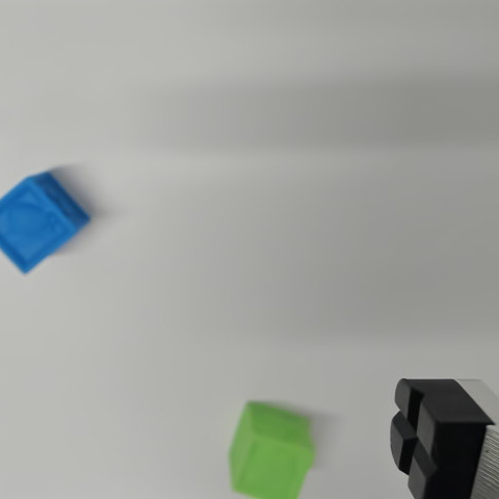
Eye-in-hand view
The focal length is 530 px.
Operator: If this photo were rotated 90 degrees counterclockwise, would the blue cube @ (36, 217) end up above or below the green cube @ (272, 451)?
Robot: Below
Operator: Is the strip of image to the left of the blue cube @ (36, 217) wider than the strip to its right?
Robot: No
Operator: If pixels are streamed from the bottom row upward, does the blue cube @ (36, 217) arrive before the green cube @ (272, 451)?
Robot: No
